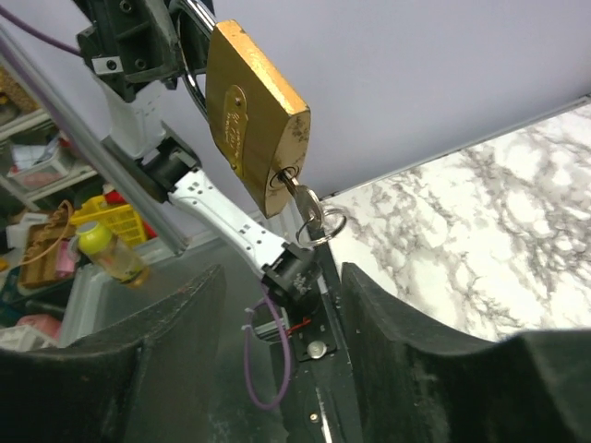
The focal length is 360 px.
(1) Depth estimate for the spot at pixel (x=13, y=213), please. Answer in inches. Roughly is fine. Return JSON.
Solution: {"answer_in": 87}
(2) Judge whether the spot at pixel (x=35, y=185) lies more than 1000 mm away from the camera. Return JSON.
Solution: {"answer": true}
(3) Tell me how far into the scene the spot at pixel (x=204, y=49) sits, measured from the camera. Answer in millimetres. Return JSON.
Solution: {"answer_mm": 157}
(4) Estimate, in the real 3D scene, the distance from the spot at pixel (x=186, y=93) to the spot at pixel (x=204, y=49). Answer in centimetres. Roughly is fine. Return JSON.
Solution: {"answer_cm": 53}
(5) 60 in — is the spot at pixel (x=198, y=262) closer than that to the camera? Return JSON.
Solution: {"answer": true}
